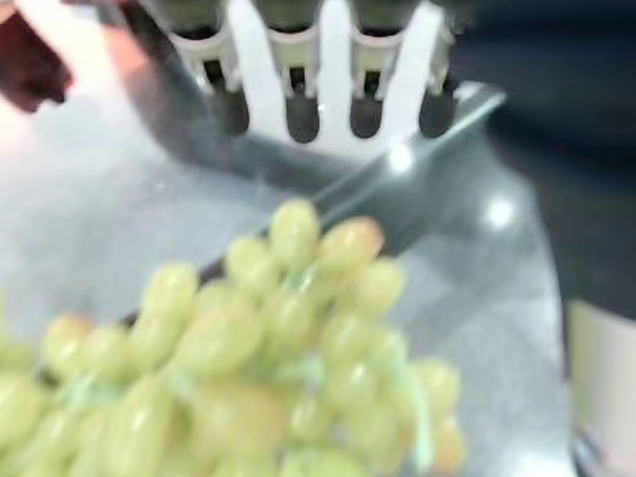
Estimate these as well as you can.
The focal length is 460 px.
For my depth test, please say which of point (216, 130) and point (192, 384) is the farther object.
I'd go with point (216, 130).
Give me the range from the camera to point (115, 296). Roughly is fine.
Its depth is about 254 mm.
Give the depth of point (580, 372) relative to the camera. Roughly is fine.
82 mm.
Estimate how far from the lens point (592, 461) is. Roughly is fine.
The camera is 90 mm from point (592, 461).
So which is further, point (17, 470) or point (618, 336)?
My answer is point (17, 470).
How far from point (618, 336) is point (17, 470)? Roughly is fine.
Straight line: 192 mm.
Measure the straight-line distance from point (592, 461) to point (192, 384). Roughly is fine.
About 108 mm.
